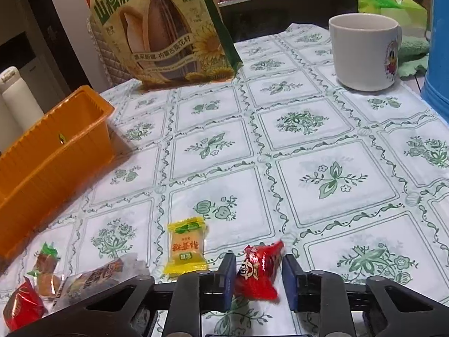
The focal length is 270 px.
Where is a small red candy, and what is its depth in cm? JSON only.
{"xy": [254, 284], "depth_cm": 16.1}
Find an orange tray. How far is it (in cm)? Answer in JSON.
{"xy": [55, 158], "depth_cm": 22.9}
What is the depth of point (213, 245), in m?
0.199
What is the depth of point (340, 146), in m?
0.241
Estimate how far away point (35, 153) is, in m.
0.343
